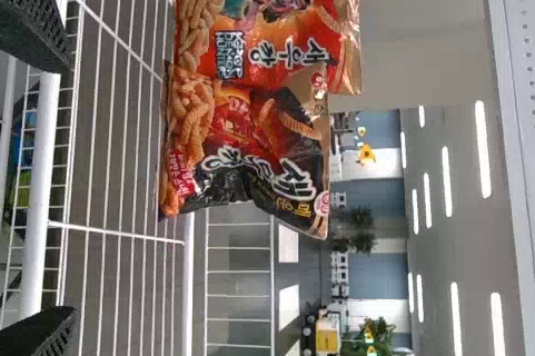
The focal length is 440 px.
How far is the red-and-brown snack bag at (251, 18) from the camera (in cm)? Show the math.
Real size ~ 19.6 cm
Edges: (177, 19), (359, 17)
Size in the image = sqrt((359 - 177)**2 + (19 - 17)**2) = 182 px
Distance = focal length * real size / size in the image = 440 * 19.6 / 182 = 47.4 cm
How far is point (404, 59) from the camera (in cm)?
169.1
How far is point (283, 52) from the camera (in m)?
0.48
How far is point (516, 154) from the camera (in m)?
0.44
